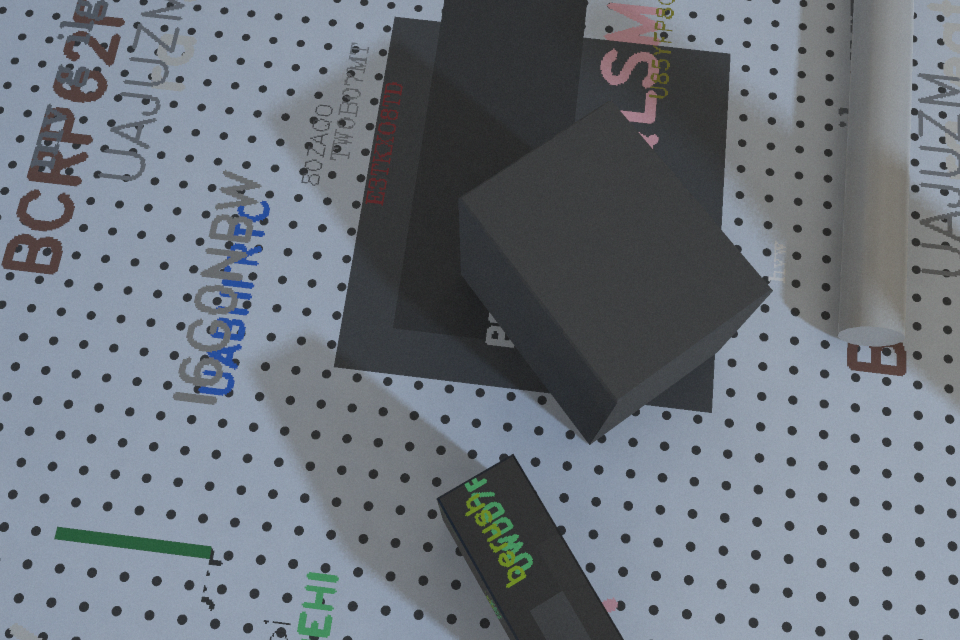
(1) When you look at this photo, can you tell me which of the two, the box near <603, 269> or the spot at <40, 31>, is positioned farther away from the camera that took it?
Solution: The spot at <40, 31> is further.
(2) How far is the spot at <465, 344> from where the picture was taken?
Solution: Estimated at 396 mm.
(3) camera to the spot at <125, 442> distance pls
Solution: That's 383 mm.
(4) depth of the spot at <522, 348>
Solution: About 385 mm.
(5) How far from the camera would you say the spot at <481, 258> is?
Solution: The depth is 355 mm.
(6) distance the spot at <481, 258> and the box near <603, 269>
Solution: That's roughly 52 mm.
(7) distance camera the spot at <759, 313>
Solution: I'd estimate 401 mm.
(8) Q: distance between the spot at <871, 270> and the spot at <40, 31>?
Solution: About 376 mm, straight-line.
